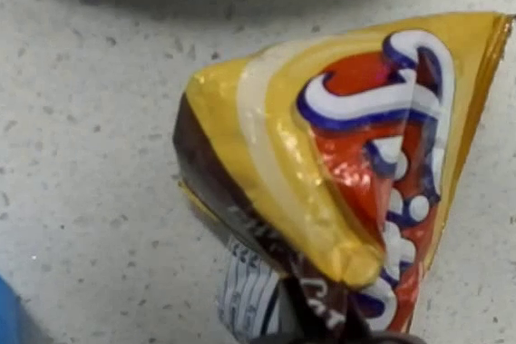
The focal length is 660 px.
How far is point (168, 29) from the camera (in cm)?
19.2
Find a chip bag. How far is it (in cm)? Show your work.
Position in the image: (326, 123)
Edge pixels: (184, 92), (455, 184)
Size in pixels = sqrt((455 - 184)^2 + (184 - 92)^2) = 286 px
Actual size: about 6.7 cm
Distance from the camera = focal length * actual size / size in pixels = 660 * 6.7 / 286 = 15.5 cm
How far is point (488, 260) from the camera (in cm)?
23.9
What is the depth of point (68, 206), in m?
0.214
